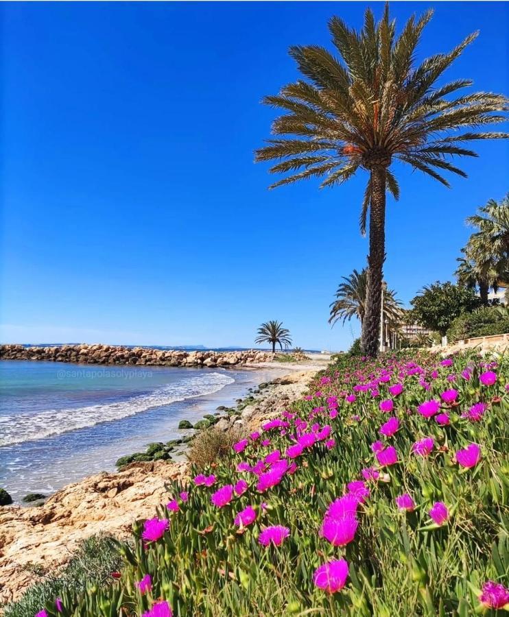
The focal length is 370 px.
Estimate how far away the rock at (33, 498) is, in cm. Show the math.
Edges: (21, 500), (45, 495)
Physical size: about 39.3 cm
Apparent size = sqrt((45 - 21)^2 + (500 - 495)^2) = 25 px
Distance = focal length * physical size / apparent size = 370 * 39.3 / 25 = 581.6 cm
